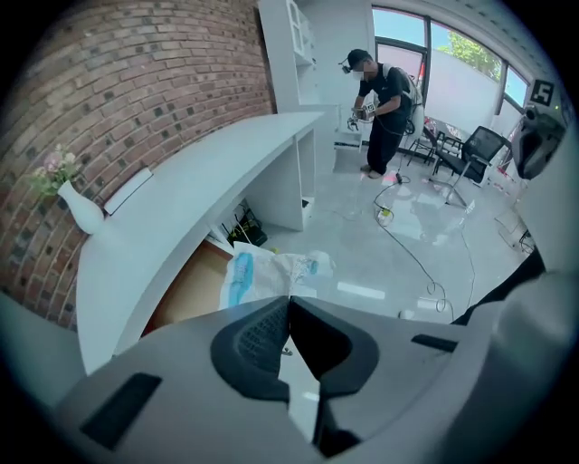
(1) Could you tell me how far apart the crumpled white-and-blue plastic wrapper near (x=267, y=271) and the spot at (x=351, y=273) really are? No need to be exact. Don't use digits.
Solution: Thirty-seven inches
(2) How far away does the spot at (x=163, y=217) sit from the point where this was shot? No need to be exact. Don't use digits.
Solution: Nine inches
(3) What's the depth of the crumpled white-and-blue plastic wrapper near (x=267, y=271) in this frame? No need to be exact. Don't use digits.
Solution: Five inches
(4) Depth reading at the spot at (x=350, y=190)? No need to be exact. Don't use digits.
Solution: Fifty-eight inches
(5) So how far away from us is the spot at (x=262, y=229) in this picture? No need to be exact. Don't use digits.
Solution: Forty-nine inches
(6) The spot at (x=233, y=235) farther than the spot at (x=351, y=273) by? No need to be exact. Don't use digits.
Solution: Nine inches
